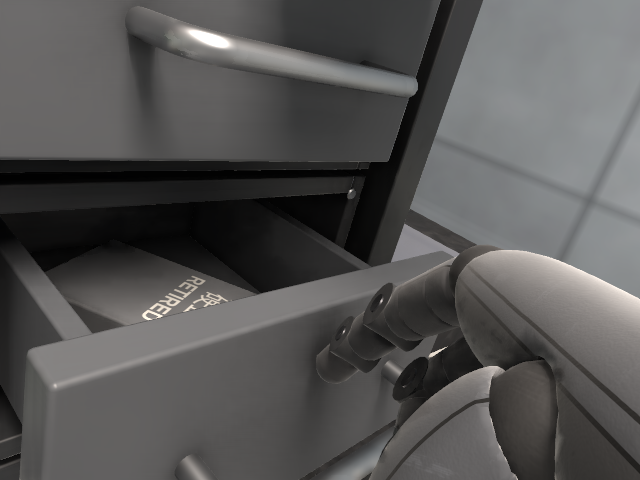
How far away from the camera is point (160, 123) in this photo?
193 millimetres

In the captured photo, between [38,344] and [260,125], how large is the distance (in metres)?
0.125

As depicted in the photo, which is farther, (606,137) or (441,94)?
(606,137)

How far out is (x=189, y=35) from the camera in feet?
0.495

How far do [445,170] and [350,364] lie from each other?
1.095m

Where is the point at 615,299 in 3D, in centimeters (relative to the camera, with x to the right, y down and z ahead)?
(5.0, 1.0, 8.6)

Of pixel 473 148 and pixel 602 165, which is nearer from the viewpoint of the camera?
pixel 602 165

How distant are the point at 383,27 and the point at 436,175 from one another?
40.28 inches

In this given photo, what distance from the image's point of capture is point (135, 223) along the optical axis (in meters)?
0.369

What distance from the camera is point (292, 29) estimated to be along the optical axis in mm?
216

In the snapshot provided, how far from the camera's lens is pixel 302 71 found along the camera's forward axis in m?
0.178

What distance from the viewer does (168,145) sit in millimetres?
199

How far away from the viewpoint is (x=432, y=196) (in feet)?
4.129

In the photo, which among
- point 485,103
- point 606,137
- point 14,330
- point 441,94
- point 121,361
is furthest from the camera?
point 485,103

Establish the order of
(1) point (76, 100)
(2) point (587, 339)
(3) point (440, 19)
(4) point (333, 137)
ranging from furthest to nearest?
(3) point (440, 19)
(4) point (333, 137)
(1) point (76, 100)
(2) point (587, 339)

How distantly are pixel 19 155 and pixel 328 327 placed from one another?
4.89 inches

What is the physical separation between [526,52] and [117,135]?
3.544 ft

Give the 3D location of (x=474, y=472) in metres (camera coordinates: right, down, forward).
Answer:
(0.023, 0.035, 0.078)

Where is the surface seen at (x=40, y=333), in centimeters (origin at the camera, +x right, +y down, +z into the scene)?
(-10.4, 3.5, 19.1)

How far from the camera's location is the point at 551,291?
0.308 ft

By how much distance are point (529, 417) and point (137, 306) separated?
237mm

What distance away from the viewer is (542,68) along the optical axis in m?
1.054

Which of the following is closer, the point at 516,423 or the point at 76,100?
the point at 516,423
